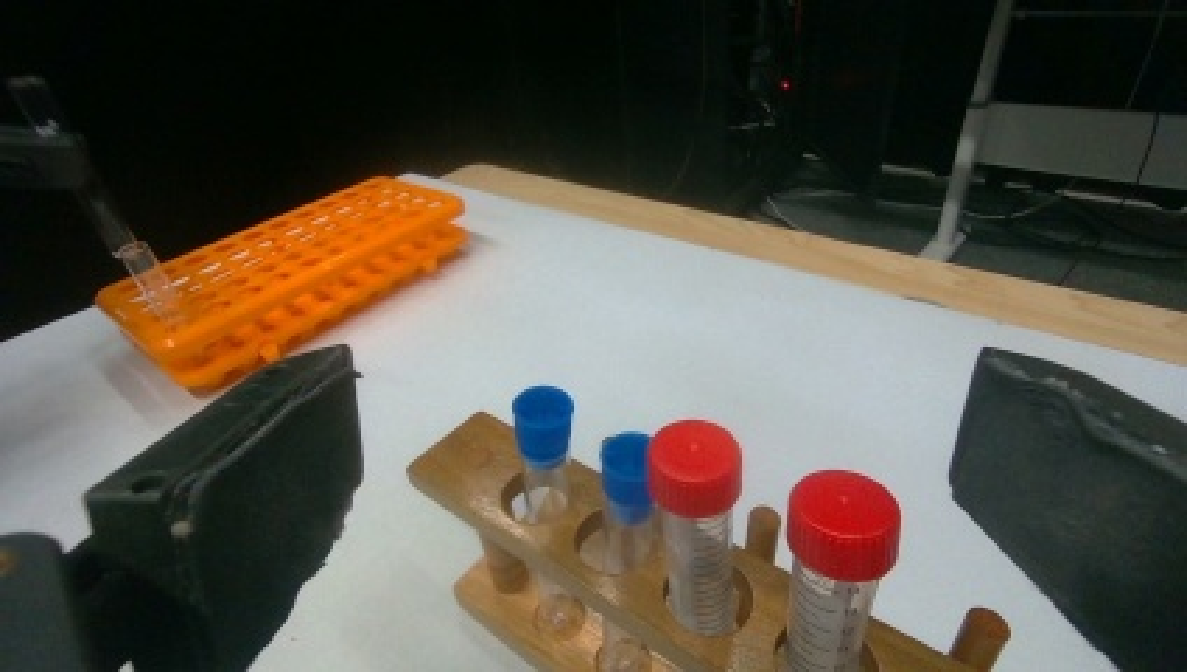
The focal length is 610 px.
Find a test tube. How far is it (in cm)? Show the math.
Location: (844, 511)
Edges: (792, 570), (884, 572)
Apparent size = √((884 - 792)² + (572 - 570)²) = 92 px
True size ≈ 1.8 cm
Depth = focal length × true size / apparent size = 610 × 1.8 / 92 = 11.9 cm
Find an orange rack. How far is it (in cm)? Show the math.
Location: (270, 287)
Edges: (138, 346), (454, 216)
Apparent size = √((454 - 138)² + (346 - 216)²) = 342 px
True size ≈ 22.7 cm
Depth = focal length × true size / apparent size = 610 × 22.7 / 342 = 40.5 cm
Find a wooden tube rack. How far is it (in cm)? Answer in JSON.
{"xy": [463, 471], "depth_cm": 19.7}
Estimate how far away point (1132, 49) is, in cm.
141.3
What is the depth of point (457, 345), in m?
0.41
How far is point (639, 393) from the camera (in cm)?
34.9
